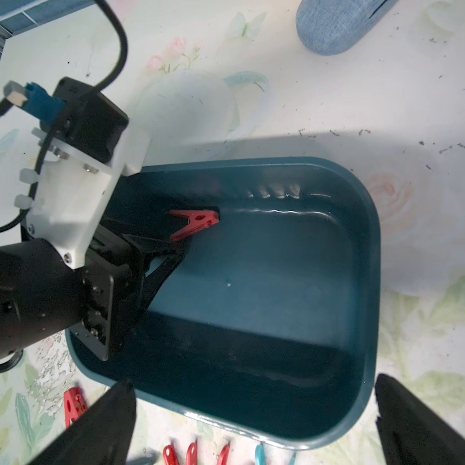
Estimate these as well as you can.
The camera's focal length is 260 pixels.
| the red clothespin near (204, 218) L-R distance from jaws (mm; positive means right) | -44 |
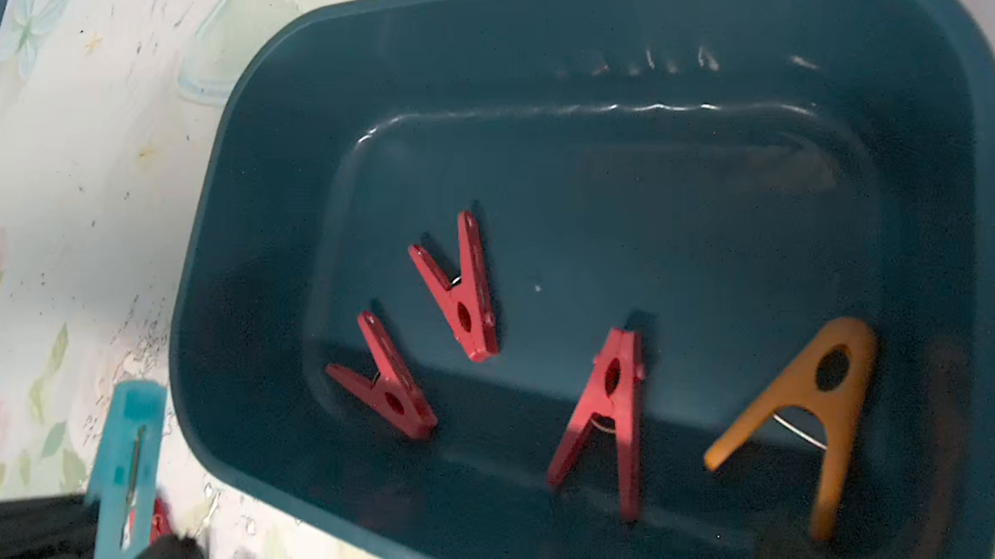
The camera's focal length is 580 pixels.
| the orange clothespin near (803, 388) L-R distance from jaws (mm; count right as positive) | 97 |
